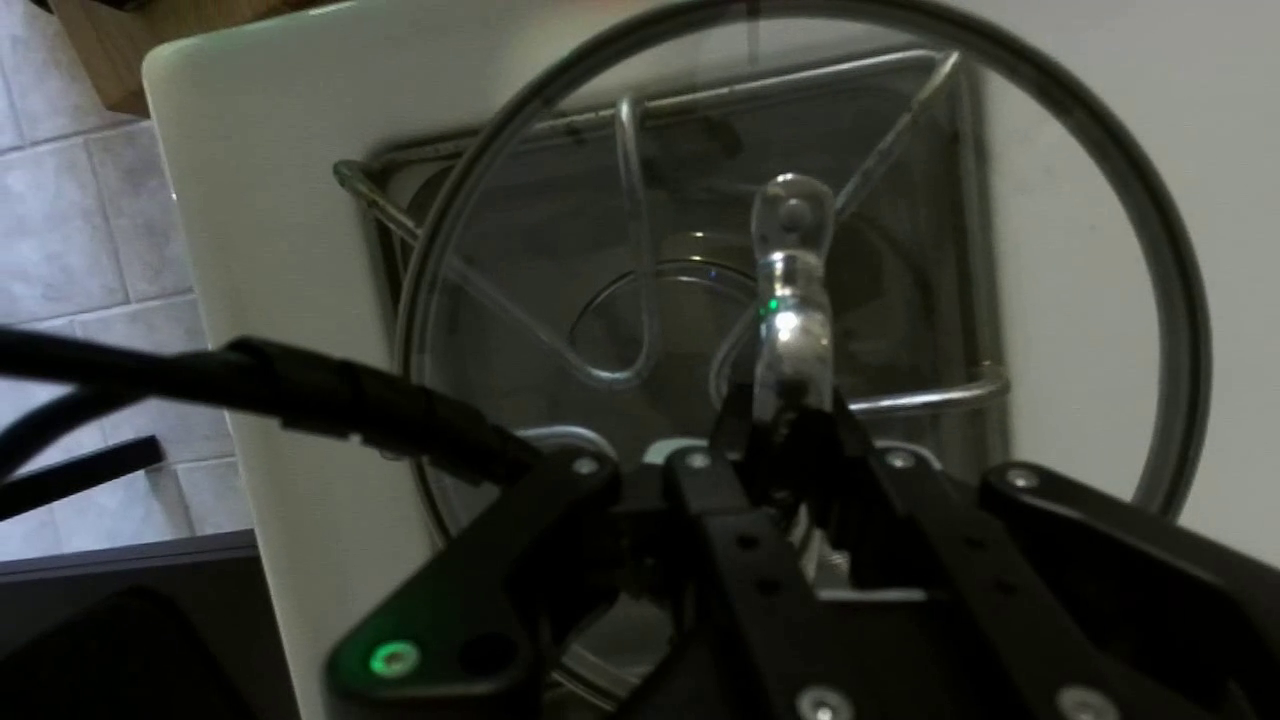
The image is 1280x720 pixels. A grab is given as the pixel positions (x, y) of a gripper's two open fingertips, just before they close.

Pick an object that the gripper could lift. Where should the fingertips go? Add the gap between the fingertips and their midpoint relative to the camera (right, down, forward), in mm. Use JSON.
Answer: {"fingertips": [[637, 77], [650, 299]], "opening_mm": 74, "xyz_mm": [0, -59, 250]}

